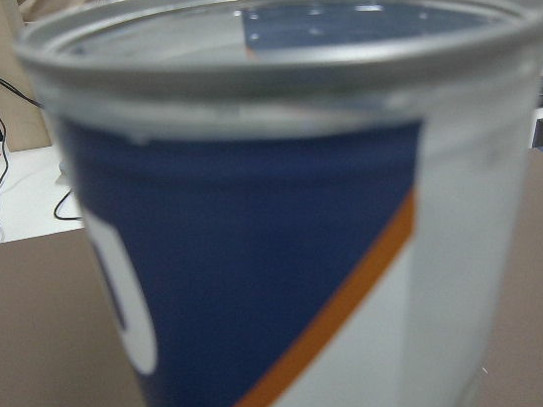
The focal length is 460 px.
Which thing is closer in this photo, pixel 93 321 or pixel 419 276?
pixel 419 276

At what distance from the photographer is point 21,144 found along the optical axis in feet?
3.384

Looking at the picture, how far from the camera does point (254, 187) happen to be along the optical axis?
12.5 centimetres

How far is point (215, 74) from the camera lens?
122 mm

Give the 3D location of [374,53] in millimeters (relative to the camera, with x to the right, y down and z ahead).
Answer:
(32, -47, 143)

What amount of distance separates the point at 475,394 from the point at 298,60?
0.259m

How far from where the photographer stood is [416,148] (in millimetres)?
153

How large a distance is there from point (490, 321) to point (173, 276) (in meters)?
0.252

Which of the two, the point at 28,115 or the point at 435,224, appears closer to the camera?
the point at 435,224

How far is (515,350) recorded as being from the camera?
0.319 m

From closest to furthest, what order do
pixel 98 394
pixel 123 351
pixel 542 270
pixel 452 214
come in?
pixel 452 214 → pixel 98 394 → pixel 123 351 → pixel 542 270

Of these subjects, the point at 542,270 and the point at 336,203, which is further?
the point at 542,270

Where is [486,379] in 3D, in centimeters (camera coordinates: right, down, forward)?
(14.1, 11.6, 30.1)

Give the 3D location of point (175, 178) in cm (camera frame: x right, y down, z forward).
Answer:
(-2.6, -0.7, 12.6)

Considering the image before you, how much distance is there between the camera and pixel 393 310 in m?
0.160

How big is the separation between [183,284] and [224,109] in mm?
53

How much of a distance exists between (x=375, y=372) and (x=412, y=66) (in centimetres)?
10.7

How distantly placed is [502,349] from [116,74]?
1.029 feet

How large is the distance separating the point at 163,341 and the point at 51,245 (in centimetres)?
39.2

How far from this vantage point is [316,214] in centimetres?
13.2

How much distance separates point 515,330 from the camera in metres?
0.334

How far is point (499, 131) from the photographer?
243 millimetres

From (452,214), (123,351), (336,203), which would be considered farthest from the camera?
(123,351)
